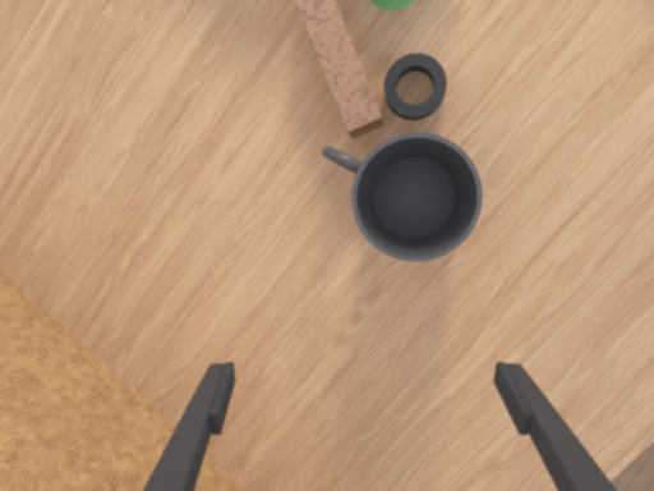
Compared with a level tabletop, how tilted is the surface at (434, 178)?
0°.
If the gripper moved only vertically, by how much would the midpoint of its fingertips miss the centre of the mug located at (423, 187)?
5.2 cm.
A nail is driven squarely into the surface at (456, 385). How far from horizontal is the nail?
90°.
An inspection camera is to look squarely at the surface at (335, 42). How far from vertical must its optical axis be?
0°.
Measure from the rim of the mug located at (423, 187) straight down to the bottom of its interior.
9.7 cm.
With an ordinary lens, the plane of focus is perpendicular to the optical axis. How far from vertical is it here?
79°.
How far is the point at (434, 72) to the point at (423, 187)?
9.6 cm.
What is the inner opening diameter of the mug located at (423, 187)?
8.2 cm.
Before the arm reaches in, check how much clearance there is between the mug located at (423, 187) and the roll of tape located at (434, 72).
2.8 cm.
